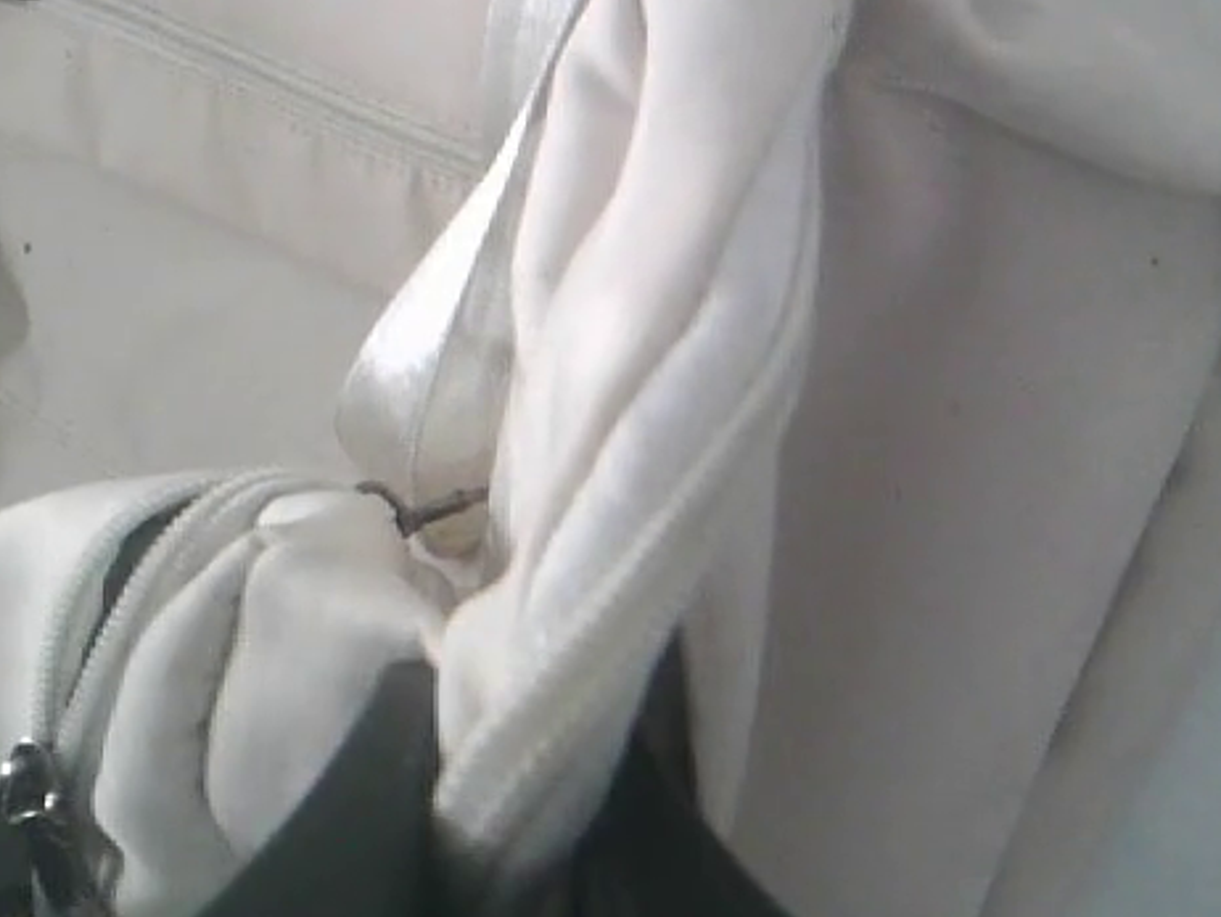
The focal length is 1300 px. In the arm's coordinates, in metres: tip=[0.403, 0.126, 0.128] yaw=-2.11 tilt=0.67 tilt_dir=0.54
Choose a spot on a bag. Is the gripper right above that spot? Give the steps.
Bag: at (865, 334)
Where the gripper would land: (830, 612)
Gap right in the image ≈ 0.004 m
Gap up in the image ≈ 0.042 m
Image right, in the arm's axes = (cos(yaw), sin(yaw)) = (cos(-2.11), sin(-2.11)) = (-0.513, -0.858)
Image up, in the arm's axes = (-sin(yaw), cos(yaw)) = (0.858, -0.513)
Move = gap right × image right + gap up × image up = 0.004 × (-0.513, -0.858) + 0.042 × (0.858, -0.513) = (0.034, -0.025) m
Goal = tip + move = (0.403, 0.126) + (0.034, -0.025) = (0.437, 0.101) m
Length of the move = √(0.034² + (-0.025)²) = 0.042 m
Lined up (within 0.02 m)? 0.042 ≥ 0.02, so no
